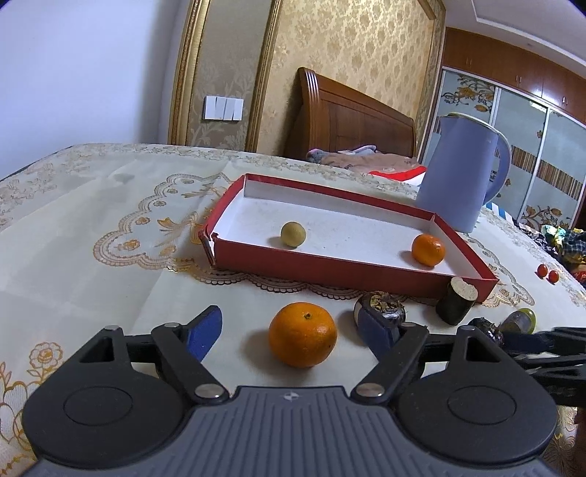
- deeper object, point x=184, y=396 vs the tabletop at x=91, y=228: The tabletop at x=91, y=228.
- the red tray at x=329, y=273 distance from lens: 23 centimeters.
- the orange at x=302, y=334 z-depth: 15 centimeters.
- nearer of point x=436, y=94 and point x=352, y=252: Point x=352, y=252.
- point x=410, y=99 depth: 222 centimeters.
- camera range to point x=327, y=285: 24 centimeters.
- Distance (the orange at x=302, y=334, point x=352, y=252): 17 centimeters.
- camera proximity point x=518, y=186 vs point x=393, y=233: Point x=393, y=233.
